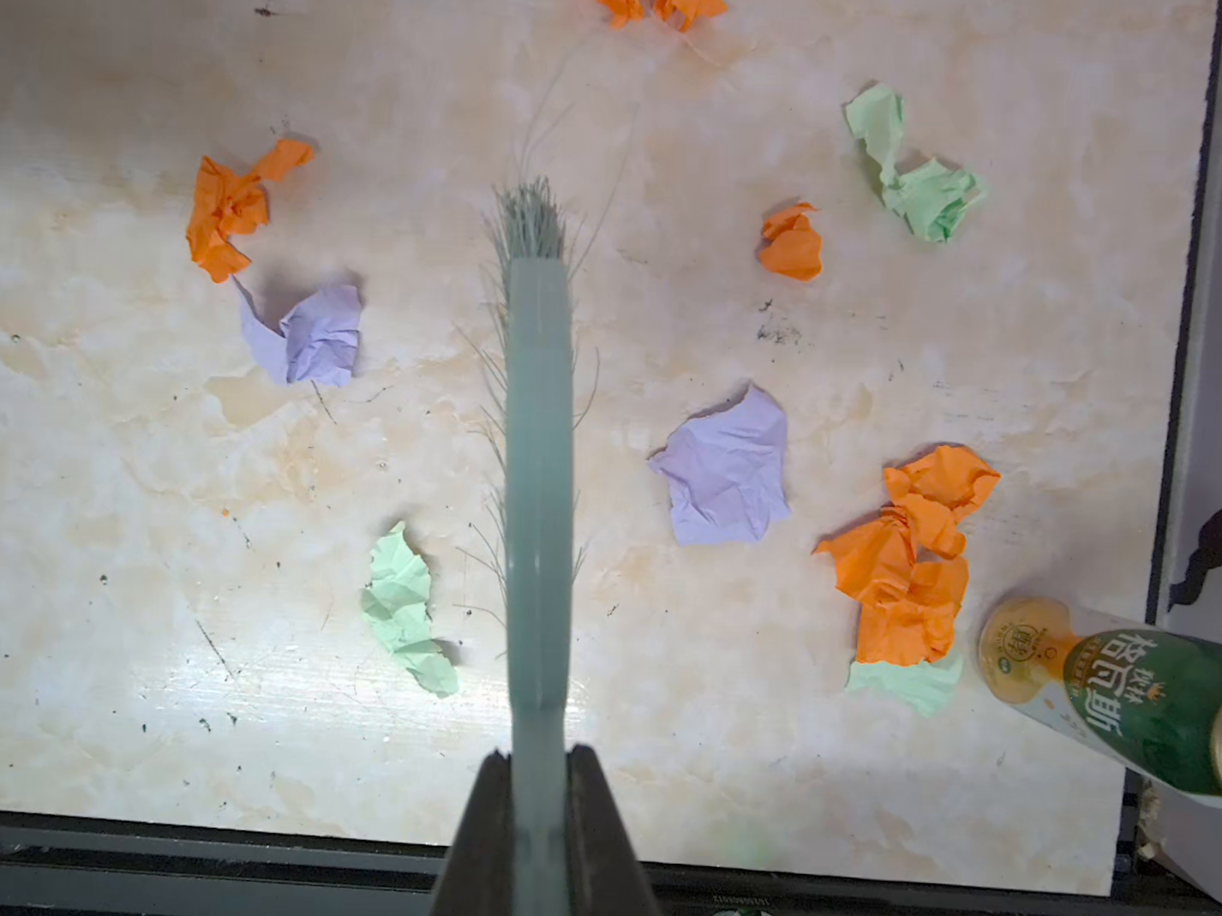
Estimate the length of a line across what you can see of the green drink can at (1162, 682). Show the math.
Physical size ≈ 6.1 cm
Edge pixels: (1125, 765), (1184, 636)
Size in pixels = √((1184 − 1125)² + (765 − 636)²) = 142 px
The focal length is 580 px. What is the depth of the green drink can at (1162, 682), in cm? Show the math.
Depth = focal length × physical size ÷ size in pixels = 580 × 6.1 ÷ 142 = 24.9 cm
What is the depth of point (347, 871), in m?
0.318
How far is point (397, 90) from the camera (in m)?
0.315
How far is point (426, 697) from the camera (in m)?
0.320
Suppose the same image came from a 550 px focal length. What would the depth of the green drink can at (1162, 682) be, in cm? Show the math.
Depth = focal length × physical size ÷ size in pixels = 550 × 6.1 ÷ 142 = 23.6 cm
